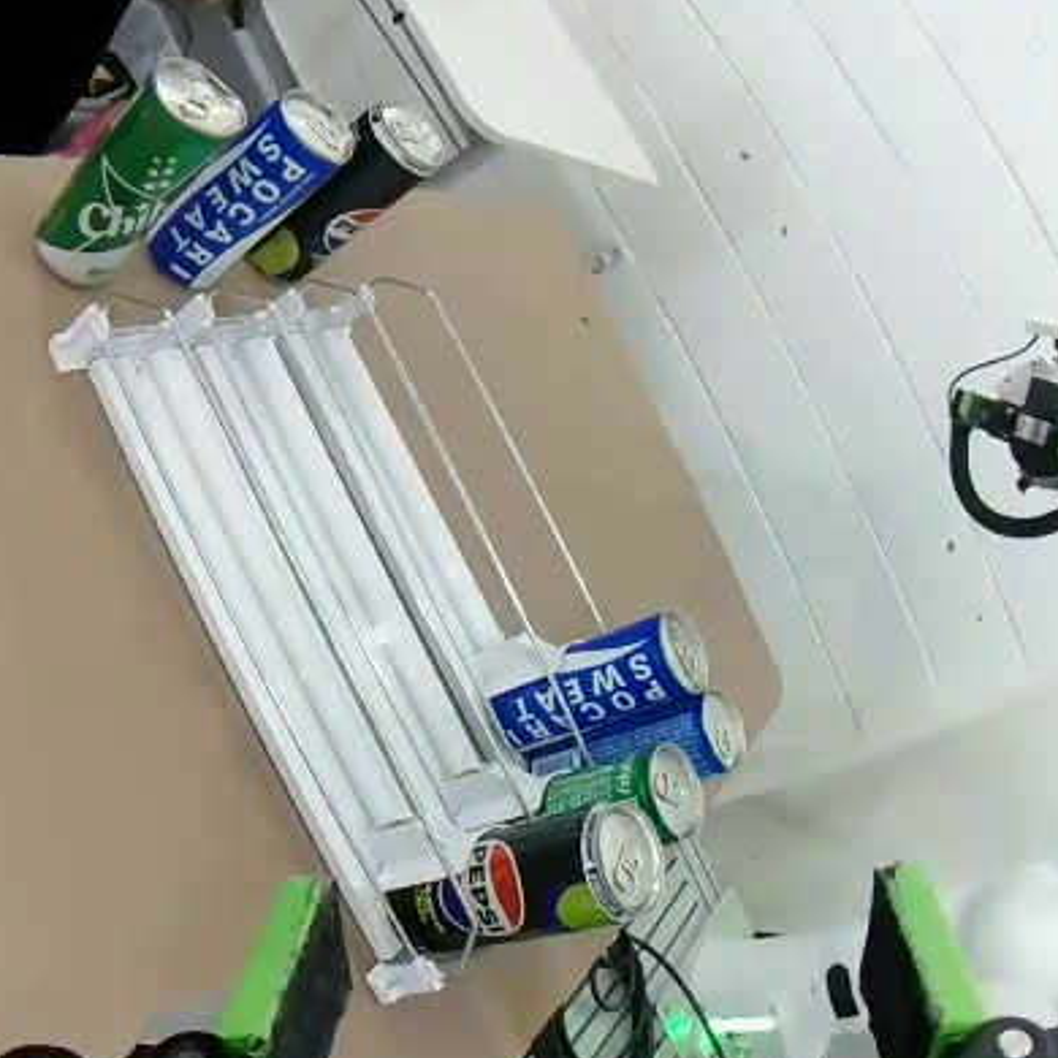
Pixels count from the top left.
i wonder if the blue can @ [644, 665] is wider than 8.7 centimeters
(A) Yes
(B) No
(B)
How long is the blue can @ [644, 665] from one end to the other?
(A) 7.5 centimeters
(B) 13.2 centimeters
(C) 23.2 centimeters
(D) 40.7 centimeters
(B)
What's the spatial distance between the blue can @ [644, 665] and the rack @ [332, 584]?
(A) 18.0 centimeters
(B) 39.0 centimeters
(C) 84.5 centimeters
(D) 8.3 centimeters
(A)
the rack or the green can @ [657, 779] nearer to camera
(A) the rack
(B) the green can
(B)
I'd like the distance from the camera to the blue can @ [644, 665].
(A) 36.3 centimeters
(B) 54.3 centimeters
(B)
